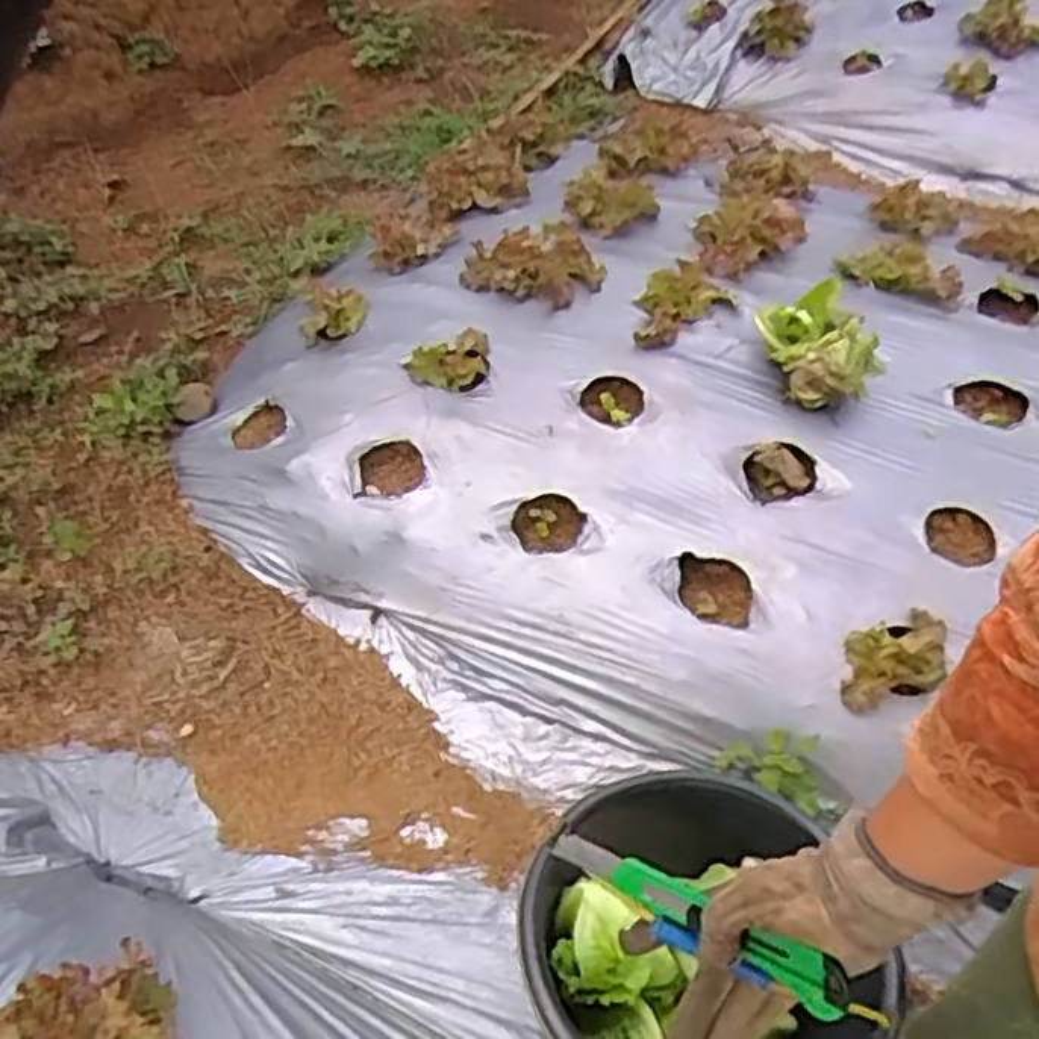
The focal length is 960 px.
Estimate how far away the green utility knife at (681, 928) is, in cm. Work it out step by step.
Edges: (551, 848), (850, 998)
True size across the view ≈ 19.7 cm
Size in pixels = √((850 − 551)² + (998 − 848)²) = 335 px
Depth = focal length × true size / size in pixels = 960 × 19.7 / 335 = 56.5 cm
